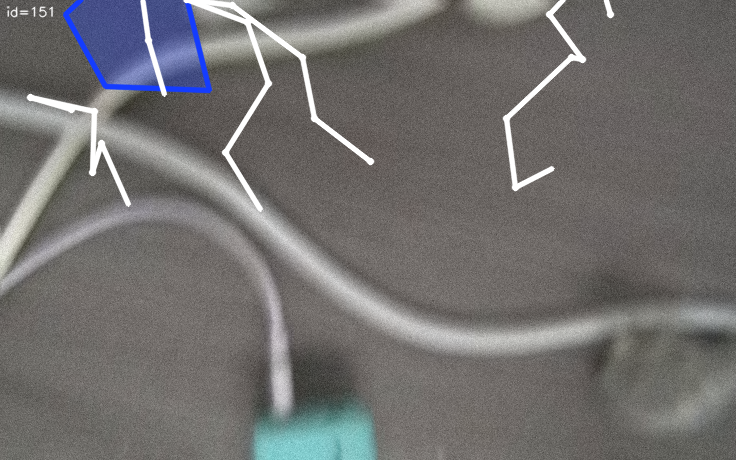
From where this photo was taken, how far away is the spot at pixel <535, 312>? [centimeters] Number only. 21
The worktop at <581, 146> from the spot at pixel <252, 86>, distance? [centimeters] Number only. 13
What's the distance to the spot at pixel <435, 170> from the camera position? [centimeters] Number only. 21
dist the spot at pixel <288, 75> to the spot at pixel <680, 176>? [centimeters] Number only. 15
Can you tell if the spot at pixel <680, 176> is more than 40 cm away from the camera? no
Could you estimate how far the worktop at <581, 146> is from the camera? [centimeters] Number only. 22
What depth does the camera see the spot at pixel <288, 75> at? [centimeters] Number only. 20
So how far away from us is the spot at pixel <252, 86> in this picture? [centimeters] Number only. 20
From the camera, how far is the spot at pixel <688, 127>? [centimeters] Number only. 23
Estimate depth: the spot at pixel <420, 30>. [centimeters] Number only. 21
